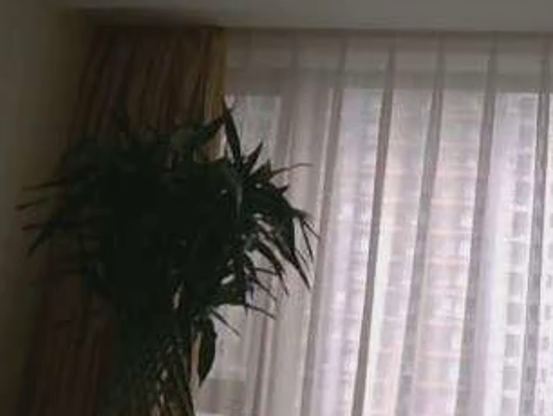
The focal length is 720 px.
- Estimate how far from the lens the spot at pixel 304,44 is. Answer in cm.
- 281.8 centimetres
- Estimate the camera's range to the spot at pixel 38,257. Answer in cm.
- 257.4 centimetres
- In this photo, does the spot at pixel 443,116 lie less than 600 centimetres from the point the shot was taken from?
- Yep
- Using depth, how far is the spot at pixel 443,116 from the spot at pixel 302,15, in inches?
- 23.9 inches
